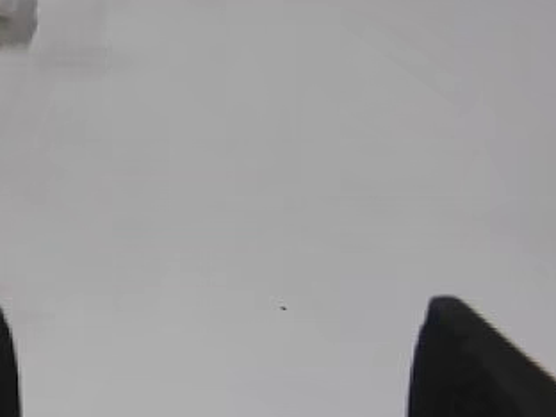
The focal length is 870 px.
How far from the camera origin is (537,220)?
0.423 meters

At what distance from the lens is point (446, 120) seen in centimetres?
45.4

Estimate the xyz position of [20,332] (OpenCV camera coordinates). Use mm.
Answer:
(-102, 49, 344)

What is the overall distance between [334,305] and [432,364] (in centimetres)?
26.4

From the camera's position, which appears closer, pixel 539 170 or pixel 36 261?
pixel 36 261

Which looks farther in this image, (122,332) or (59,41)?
(59,41)

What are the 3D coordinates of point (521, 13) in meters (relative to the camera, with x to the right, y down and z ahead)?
(0.141, -0.113, 0.515)

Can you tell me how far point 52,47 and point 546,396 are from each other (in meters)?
0.389

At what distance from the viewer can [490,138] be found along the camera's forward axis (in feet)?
1.480

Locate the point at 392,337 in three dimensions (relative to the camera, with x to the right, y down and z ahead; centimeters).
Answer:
(4.8, 5.4, 37.1)

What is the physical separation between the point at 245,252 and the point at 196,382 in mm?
66

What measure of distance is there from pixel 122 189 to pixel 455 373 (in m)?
0.306

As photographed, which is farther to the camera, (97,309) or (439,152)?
(439,152)

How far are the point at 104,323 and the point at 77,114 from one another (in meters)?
0.115

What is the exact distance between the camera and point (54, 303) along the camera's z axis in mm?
354

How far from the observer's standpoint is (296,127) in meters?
0.434

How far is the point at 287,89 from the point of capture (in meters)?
0.449

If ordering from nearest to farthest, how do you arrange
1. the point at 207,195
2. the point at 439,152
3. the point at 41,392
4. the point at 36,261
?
the point at 41,392 → the point at 36,261 → the point at 207,195 → the point at 439,152

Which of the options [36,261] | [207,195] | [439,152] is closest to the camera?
[36,261]

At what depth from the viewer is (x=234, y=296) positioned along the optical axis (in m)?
0.371

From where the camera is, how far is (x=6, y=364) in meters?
0.111

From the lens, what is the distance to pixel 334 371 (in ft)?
1.172
